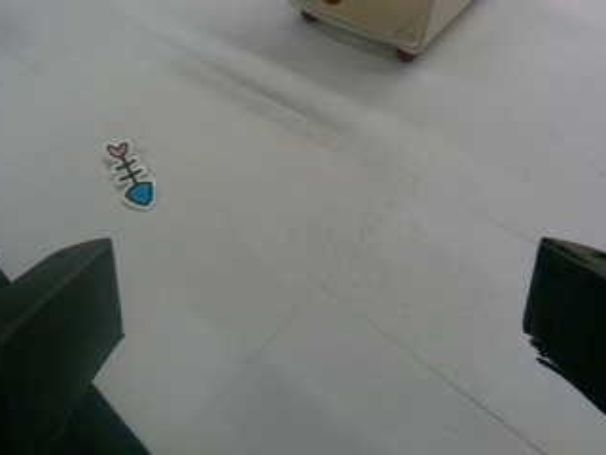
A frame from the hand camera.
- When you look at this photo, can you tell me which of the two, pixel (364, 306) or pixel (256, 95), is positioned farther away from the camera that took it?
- Pixel (256, 95)
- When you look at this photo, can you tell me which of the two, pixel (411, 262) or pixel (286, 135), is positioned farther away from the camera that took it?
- Pixel (286, 135)
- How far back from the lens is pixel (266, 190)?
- ~0.249 meters
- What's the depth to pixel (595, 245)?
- ~0.225 meters
